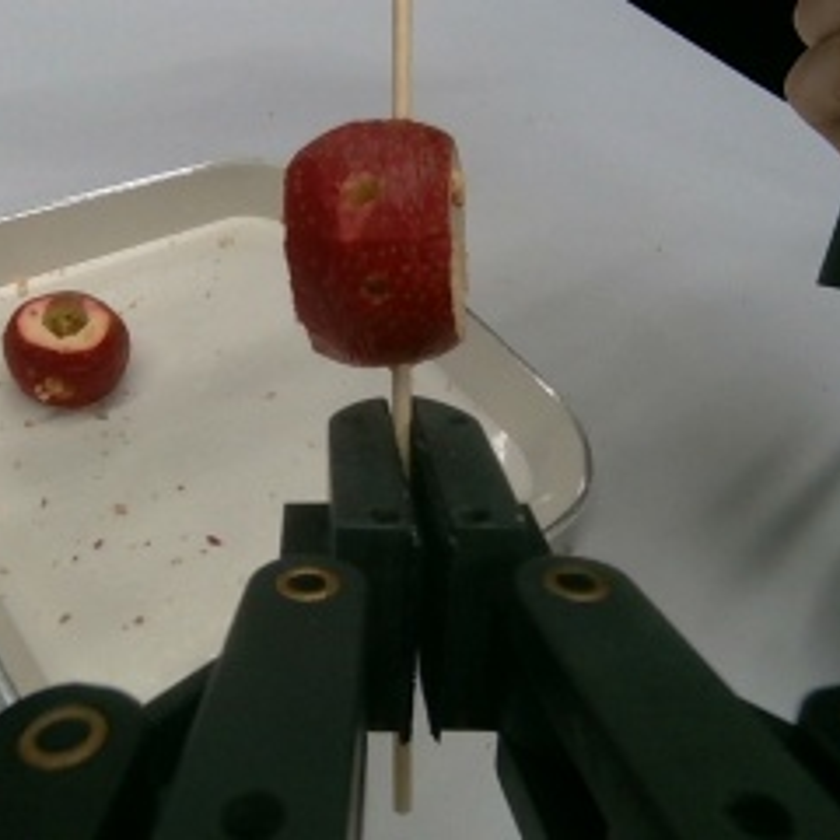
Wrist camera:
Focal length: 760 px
The width across the red fruit chunk seen at (68, 344) works out to 0.028 m.
Measured from the camera, the white metal tray seen at (99, 516) is 0.173 m away.
